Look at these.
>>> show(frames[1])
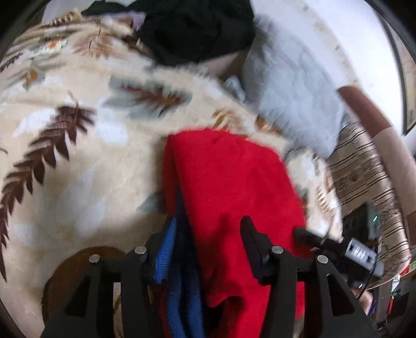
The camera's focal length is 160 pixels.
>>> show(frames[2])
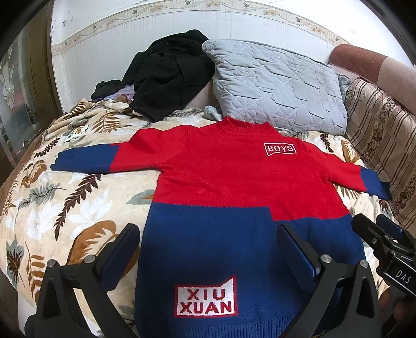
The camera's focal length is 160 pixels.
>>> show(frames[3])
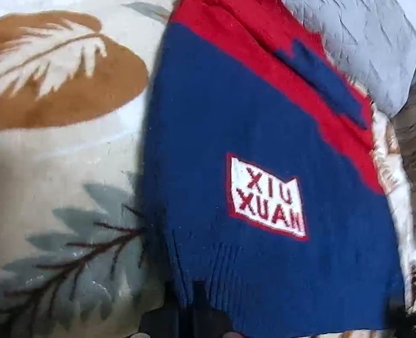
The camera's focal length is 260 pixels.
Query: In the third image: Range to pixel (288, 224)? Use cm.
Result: 18.8 centimetres
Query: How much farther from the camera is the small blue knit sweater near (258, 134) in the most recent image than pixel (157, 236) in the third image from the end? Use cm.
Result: 12.3 centimetres
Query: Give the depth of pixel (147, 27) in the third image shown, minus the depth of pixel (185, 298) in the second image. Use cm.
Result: 5.2 centimetres
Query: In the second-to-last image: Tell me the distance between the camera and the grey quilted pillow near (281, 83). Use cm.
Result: 43.4 centimetres
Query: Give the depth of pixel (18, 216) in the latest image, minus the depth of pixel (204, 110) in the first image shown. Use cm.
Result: -19.3 centimetres
